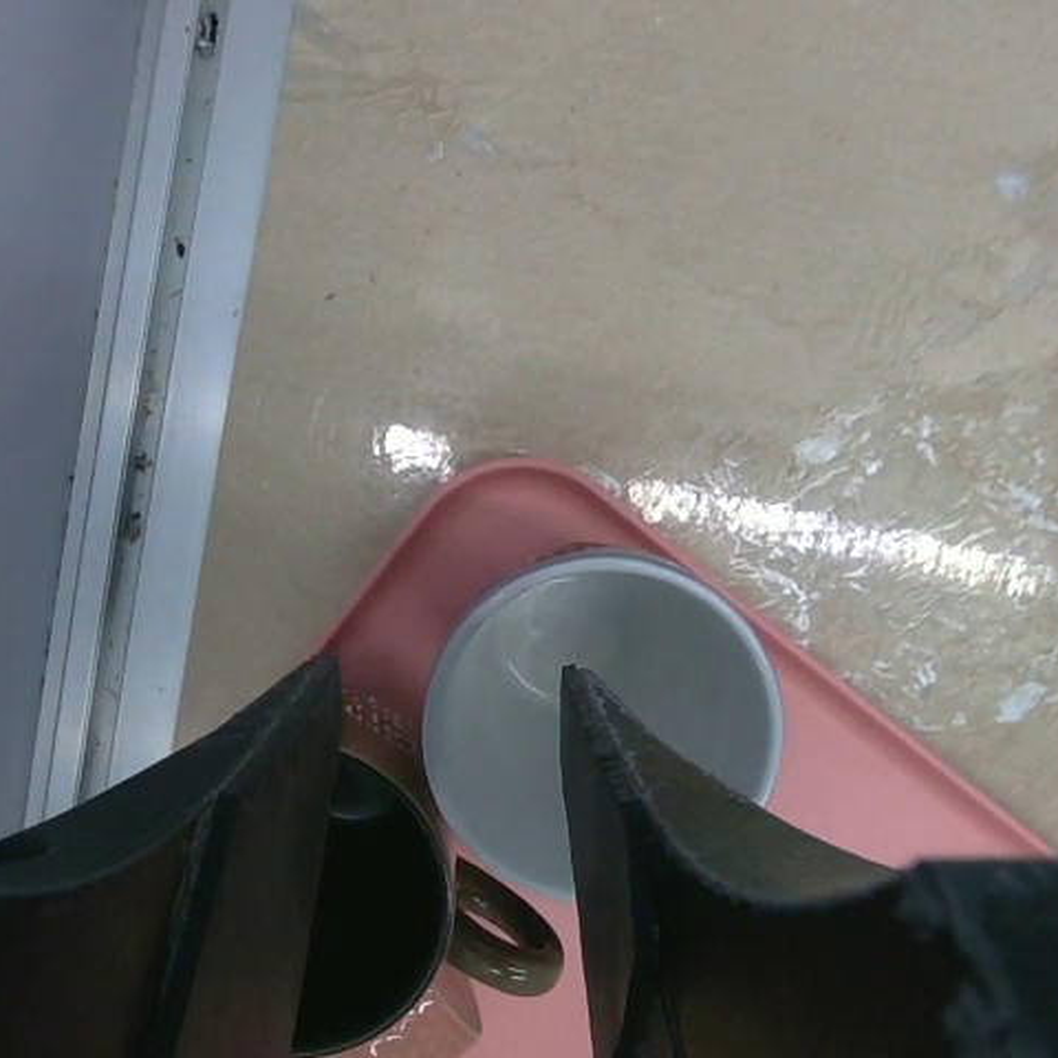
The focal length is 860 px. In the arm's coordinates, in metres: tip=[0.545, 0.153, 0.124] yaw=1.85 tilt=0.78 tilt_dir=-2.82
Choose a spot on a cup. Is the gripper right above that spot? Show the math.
Cup: at (499, 810)
Going straight down, the gripper lands at: (457, 656)
Offset right in the picture ~ 0.009 m
Offset up in the picture ~ -0.031 m
Picture right, in the arm's axes = (cos(yaw), sin(yaw)) = (cos(1.85), sin(1.85)) = (-0.276, 0.961)
Picture up, in the arm's axes = (-sin(yaw), cos(yaw)) = (-0.961, -0.276)
Move = offset right * picture right + offset up * picture up = 0.009 * (-0.276, 0.961) + (-0.031) * (-0.961, -0.276) = (0.027, 0.017) m
Target = tip + move = (0.545, 0.153) + (0.027, 0.017) = (0.572, 0.170) m
Length of the move = sqrt(0.027**2 + 0.017**2) = 0.032 m
Lined up (within 0.02 m)? 0.032 >= 0.02, so no
